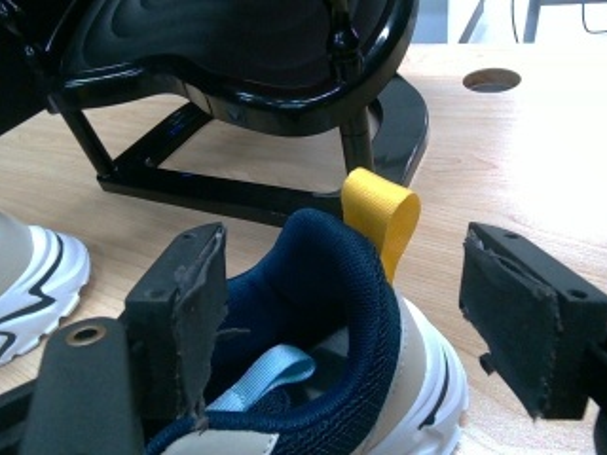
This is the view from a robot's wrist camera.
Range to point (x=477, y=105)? 35.2 centimetres
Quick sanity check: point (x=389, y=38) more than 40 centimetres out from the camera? no
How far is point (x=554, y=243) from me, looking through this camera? 23.3 centimetres
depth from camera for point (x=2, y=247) 23.7 centimetres
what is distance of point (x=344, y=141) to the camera 22.0 centimetres
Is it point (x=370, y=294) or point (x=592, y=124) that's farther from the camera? point (x=592, y=124)
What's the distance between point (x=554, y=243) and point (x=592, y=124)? 13.2 centimetres
